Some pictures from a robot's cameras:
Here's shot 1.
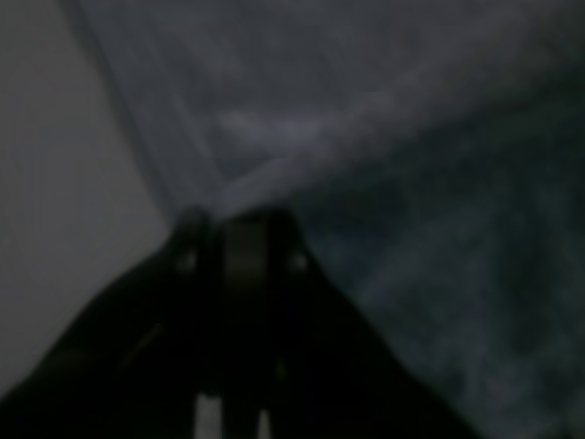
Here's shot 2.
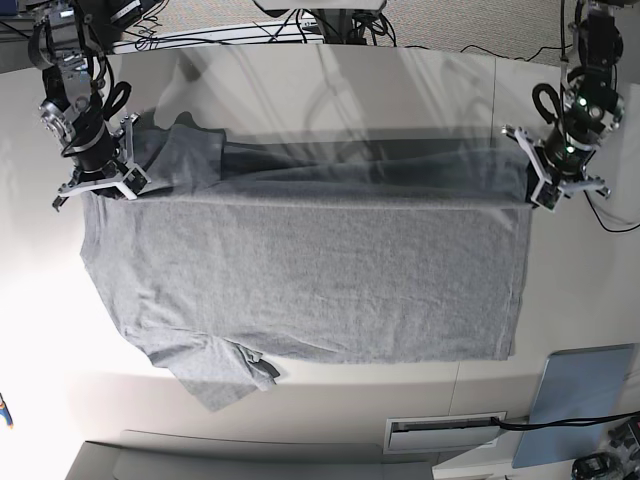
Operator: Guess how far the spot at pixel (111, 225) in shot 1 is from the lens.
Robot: 20.2 cm
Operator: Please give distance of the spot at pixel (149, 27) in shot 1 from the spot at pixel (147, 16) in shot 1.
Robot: 0.5 cm
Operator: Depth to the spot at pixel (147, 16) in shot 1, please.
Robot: 21.5 cm
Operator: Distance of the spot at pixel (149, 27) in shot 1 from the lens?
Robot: 21.3 cm
